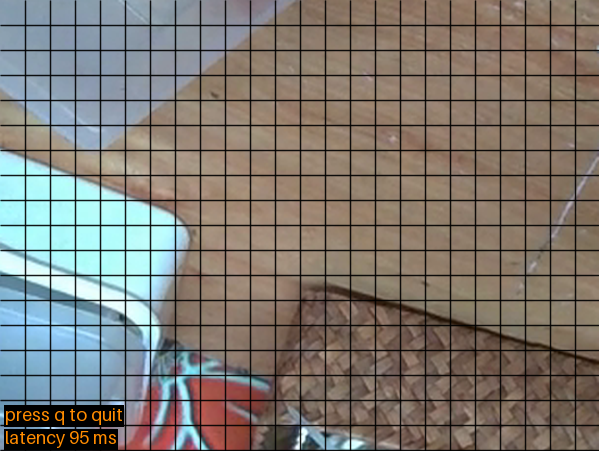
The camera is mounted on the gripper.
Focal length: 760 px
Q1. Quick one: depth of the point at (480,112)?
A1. around 13.1 inches

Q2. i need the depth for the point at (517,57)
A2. around 12.0 inches

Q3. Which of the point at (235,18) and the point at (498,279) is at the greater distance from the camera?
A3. the point at (498,279)

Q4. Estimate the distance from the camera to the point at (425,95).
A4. around 13.1 inches

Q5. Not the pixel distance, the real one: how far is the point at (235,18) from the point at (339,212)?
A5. around 6.5 inches

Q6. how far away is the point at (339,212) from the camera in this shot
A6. around 16.1 inches

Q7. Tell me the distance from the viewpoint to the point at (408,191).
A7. around 15.0 inches

